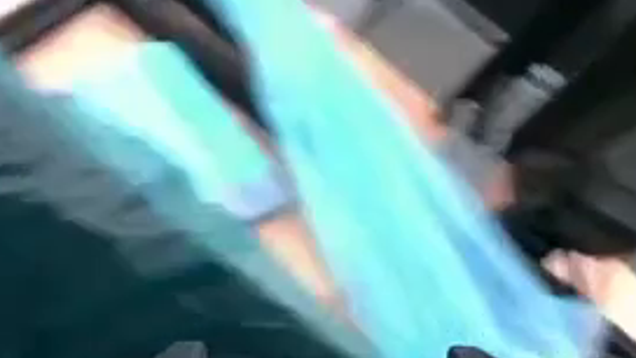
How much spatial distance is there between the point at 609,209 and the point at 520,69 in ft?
2.83

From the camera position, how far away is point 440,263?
50.0 centimetres

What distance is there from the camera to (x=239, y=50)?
22.87 inches

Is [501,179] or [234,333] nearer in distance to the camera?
[234,333]

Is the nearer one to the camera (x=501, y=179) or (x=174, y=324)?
(x=174, y=324)

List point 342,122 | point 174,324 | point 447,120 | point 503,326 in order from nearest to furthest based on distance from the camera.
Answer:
point 174,324 → point 503,326 → point 342,122 → point 447,120

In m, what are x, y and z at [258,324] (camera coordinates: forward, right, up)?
(0.204, -0.017, -0.040)

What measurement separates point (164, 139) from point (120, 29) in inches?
4.43

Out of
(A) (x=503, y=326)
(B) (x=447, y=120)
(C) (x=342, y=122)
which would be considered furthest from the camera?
(B) (x=447, y=120)

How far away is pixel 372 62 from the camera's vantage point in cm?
68.8

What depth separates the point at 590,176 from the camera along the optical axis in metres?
0.50

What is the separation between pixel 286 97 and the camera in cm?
55.1

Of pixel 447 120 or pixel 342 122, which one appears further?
pixel 447 120

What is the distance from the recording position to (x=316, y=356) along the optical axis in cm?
20.3

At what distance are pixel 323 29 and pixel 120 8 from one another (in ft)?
0.50

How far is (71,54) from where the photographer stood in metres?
0.52

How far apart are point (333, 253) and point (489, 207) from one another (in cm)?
12.5

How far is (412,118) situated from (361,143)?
143 mm

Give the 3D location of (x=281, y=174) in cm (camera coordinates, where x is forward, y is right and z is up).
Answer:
(53.7, -2.7, 0.2)

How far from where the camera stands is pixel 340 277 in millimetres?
511

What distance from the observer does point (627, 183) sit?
498 millimetres

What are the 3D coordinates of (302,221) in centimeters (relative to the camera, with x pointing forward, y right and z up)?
(53.4, -1.2, -3.0)

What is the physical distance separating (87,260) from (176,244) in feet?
0.09
